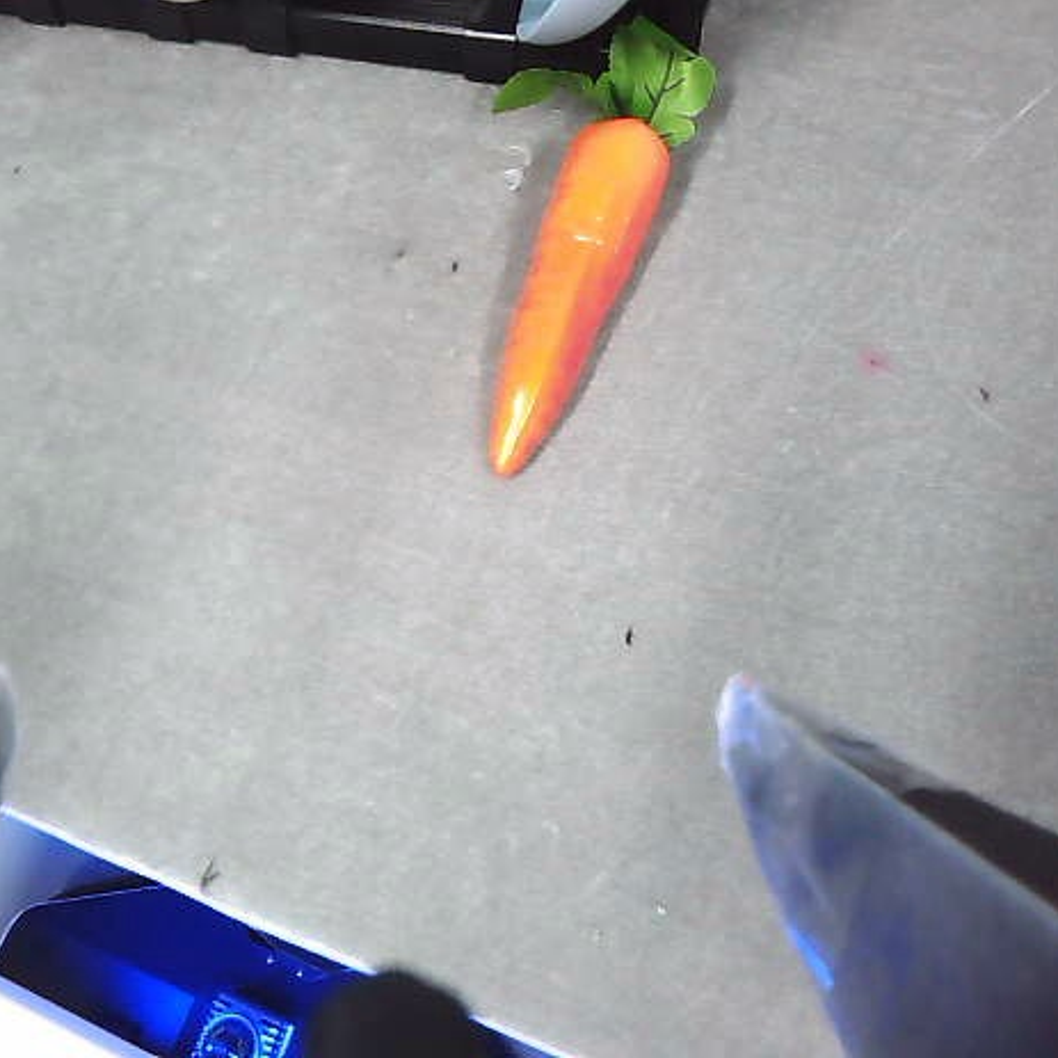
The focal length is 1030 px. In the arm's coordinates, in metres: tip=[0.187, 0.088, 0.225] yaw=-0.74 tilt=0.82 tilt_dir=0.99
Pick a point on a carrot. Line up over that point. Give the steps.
Carrot: pixel (650, 92)
Spot straight below the gripper: (477, 872)
Offset right in the image ≈ 0.075 m
Offset up in the image ≈ 0.277 m
Image right, in the arm's axes = (cos(yaw), sin(yaw)) = (cos(-0.74), sin(-0.74)) = (0.738, -0.674)
Image up, in the arm's axes = (-sin(yaw), cos(yaw)) = (0.674, 0.738)
Move = offset right · image right + offset up · image up = 0.075 · (0.738, -0.674) + 0.277 · (0.674, 0.738) = (0.242, 0.154) m
New position = tip + move = (0.187, 0.088) + (0.242, 0.154) = (0.429, 0.242) m
Distance to move = √(0.242² + 0.154²) = 0.287 m
Lined up before moving (within 0.02 m)? 0.287 ≥ 0.02, so no
